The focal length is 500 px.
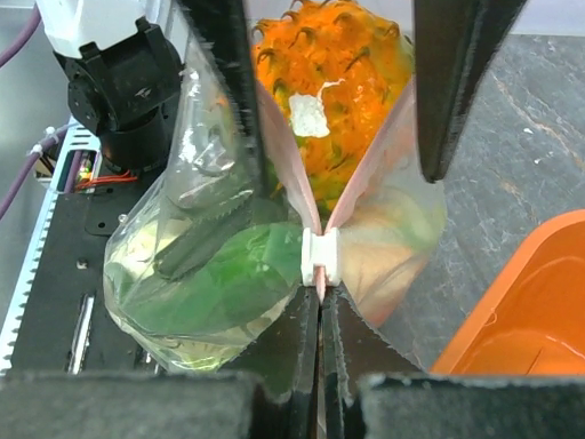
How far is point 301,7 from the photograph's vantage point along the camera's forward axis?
221mm

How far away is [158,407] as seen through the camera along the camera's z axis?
3.3 centimetres

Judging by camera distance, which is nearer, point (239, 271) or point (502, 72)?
point (239, 271)

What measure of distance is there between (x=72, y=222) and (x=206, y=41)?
394 mm

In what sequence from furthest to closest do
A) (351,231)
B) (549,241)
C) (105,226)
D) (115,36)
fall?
(105,226)
(115,36)
(549,241)
(351,231)

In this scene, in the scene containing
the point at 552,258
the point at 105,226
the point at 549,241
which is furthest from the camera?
the point at 105,226

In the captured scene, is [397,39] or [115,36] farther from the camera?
[115,36]

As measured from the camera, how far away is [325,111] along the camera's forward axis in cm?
21.9

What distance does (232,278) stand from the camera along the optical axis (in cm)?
18.1

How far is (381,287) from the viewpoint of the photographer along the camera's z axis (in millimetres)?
204

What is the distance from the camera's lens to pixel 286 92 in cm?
21.7

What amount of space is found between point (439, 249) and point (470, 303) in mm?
59

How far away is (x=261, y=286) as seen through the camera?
171 millimetres

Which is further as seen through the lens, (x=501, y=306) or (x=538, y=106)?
(x=538, y=106)

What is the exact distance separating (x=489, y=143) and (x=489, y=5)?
1.527 feet

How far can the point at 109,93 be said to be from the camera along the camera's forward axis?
15.36 inches

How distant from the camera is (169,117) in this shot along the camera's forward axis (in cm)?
50.5

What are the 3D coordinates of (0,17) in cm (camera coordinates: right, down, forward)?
(-36.5, -25.3, 64.7)

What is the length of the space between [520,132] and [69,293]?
1.630ft

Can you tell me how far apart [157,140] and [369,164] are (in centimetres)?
35.0

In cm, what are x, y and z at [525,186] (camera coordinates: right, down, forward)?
(24.8, -3.5, 50.9)

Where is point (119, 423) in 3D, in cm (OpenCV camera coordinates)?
(-1.1, 1.3, 3.3)

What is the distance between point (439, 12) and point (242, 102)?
60 mm
